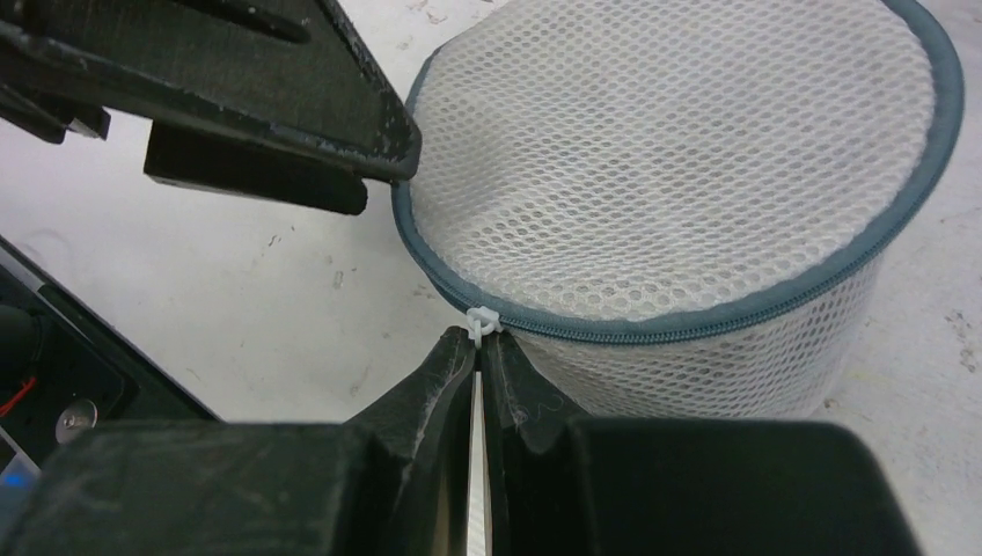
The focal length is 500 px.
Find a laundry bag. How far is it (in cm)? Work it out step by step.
Location: (683, 159)
Edges: (395, 208), (917, 208)
Apparent span = 917 - 395 = 522 px
Real span: about 14.1 cm
Depth = focal length * real span / apparent span = 500 * 14.1 / 522 = 13.5 cm
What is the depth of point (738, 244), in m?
0.130
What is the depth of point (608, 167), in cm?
15.4
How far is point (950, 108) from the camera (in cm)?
12.2
